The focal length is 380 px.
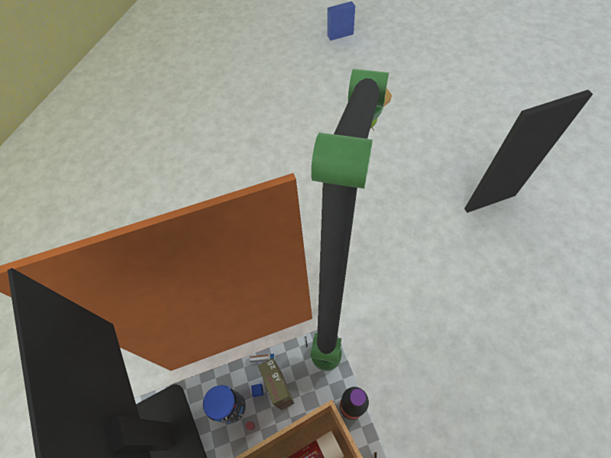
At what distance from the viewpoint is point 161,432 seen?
874mm

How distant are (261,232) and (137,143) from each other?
6.355ft

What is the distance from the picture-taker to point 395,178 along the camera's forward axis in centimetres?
235.5

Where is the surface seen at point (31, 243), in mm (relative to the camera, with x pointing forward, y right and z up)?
(2252, -1617, -88)

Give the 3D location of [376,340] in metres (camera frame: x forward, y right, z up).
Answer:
(1.880, 0.352, -0.552)

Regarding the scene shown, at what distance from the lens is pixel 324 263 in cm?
62.8

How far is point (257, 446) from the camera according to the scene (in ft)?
2.54

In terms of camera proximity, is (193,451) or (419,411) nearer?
(193,451)

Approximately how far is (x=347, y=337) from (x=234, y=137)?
1.52 meters

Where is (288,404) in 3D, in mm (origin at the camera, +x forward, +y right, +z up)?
(920, -41, -423)

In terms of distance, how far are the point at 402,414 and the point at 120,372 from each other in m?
1.30

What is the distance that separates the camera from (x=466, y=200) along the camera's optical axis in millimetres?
2252

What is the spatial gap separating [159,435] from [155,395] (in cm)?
14.5

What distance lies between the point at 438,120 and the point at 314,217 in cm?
112.4

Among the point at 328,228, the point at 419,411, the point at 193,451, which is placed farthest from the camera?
the point at 419,411

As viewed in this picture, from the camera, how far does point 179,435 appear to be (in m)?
0.94

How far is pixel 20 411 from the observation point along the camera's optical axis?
1.80m

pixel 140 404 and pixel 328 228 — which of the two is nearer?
pixel 328 228

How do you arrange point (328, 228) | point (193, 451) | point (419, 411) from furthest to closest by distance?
point (419, 411) > point (193, 451) > point (328, 228)

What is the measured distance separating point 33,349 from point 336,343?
0.59 metres

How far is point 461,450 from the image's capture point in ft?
5.37

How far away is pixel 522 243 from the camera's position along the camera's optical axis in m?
2.10

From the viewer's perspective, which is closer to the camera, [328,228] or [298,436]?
[328,228]
